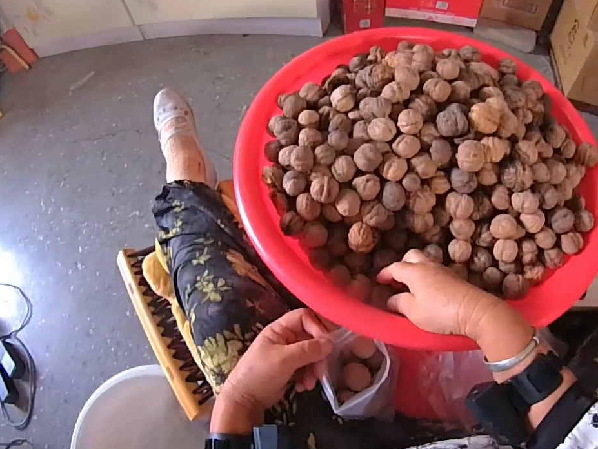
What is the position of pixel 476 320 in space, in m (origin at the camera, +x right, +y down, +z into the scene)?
(0.163, 0.088, 0.334)

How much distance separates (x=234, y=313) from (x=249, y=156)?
0.202m

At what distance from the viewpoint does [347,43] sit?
0.604 m

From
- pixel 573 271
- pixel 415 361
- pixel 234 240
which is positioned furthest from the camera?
pixel 234 240

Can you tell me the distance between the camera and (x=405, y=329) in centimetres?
39.4

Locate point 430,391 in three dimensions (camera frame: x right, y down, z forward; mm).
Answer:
(181, 233, 499)

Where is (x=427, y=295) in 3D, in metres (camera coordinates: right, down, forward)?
(0.127, 0.070, 0.374)

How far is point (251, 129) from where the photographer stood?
0.536m

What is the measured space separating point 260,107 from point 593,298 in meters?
0.630

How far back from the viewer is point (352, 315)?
16.12 inches

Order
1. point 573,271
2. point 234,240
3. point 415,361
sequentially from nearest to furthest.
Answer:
point 573,271
point 415,361
point 234,240

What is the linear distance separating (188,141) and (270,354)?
1.666ft

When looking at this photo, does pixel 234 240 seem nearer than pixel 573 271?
No

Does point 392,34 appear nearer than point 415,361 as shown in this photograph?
No

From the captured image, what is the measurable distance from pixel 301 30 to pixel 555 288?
1.240m

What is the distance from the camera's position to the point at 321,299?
0.424 metres

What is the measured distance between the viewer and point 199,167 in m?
0.753

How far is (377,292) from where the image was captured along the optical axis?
49.2 cm

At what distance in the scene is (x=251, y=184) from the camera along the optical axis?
0.500 metres

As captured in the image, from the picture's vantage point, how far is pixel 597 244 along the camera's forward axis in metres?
0.408

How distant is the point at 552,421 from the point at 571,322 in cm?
45.3

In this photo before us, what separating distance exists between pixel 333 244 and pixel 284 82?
25.9 centimetres

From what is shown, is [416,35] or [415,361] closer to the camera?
[415,361]
